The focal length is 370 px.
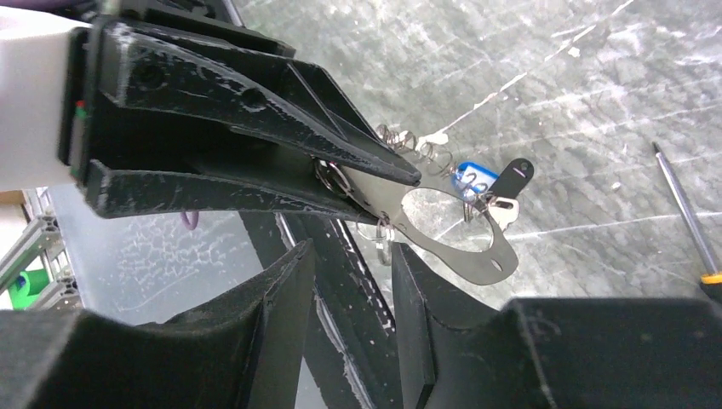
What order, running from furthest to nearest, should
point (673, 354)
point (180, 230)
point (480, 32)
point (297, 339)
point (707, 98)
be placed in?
point (180, 230) > point (480, 32) > point (707, 98) > point (297, 339) > point (673, 354)

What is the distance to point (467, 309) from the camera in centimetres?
7.6

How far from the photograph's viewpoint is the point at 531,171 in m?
0.31

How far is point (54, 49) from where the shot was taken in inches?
4.35

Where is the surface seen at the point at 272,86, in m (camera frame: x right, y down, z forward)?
(-0.043, -0.053, 0.168)

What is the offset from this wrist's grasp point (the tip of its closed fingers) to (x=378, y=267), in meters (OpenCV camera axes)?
(0.017, 0.046, 0.222)

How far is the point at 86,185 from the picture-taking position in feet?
0.42

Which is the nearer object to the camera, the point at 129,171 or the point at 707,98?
the point at 129,171

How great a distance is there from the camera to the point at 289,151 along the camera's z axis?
183 millimetres

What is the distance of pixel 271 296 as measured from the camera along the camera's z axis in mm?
88

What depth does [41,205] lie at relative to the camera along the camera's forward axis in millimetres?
668

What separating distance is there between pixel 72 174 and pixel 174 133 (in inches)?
1.47

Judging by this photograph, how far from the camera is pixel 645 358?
0.099ft

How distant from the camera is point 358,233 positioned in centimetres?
38.2

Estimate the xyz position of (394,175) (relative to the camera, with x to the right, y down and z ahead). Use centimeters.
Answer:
(1.2, -1.2, 16.3)

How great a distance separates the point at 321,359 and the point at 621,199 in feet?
1.05

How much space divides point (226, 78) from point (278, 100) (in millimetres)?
20

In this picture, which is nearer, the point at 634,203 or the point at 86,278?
the point at 634,203

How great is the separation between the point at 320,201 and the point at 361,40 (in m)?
0.27

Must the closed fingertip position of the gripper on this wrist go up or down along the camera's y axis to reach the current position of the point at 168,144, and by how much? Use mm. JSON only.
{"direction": "up", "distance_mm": 41}

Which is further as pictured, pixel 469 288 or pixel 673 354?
pixel 469 288

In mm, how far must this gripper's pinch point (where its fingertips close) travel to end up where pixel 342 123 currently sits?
61

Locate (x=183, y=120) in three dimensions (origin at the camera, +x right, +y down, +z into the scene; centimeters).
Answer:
(-7.2, -3.2, 14.3)

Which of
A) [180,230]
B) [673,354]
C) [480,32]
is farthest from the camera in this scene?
[180,230]

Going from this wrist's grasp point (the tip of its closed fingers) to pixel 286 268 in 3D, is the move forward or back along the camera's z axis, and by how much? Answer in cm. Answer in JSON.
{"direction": "back", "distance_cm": 4.0}

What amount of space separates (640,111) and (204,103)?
30.3 cm

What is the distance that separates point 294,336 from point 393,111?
29.3 cm
